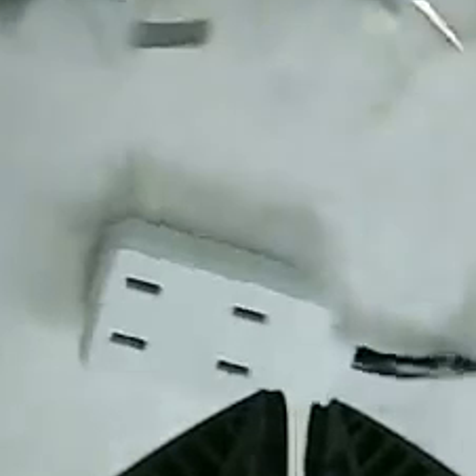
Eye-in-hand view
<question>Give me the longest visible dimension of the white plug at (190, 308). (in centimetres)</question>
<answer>5.3 centimetres</answer>
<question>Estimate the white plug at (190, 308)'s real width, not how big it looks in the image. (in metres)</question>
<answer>0.030 metres</answer>
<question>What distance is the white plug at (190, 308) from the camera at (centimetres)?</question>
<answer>20.5 centimetres</answer>
